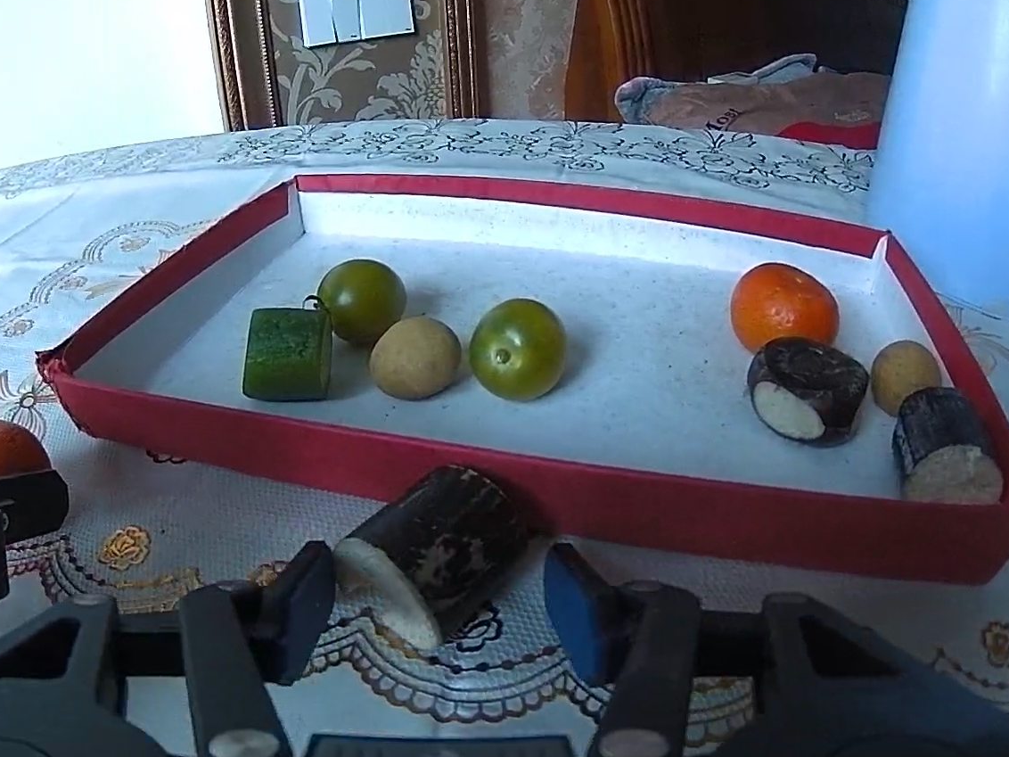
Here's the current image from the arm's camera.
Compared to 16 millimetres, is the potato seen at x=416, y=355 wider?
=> Yes
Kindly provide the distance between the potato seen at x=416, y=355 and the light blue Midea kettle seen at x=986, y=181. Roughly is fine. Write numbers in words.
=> Three hundred twelve millimetres
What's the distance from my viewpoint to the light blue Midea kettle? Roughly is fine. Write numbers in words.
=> Two hundred forty-seven millimetres
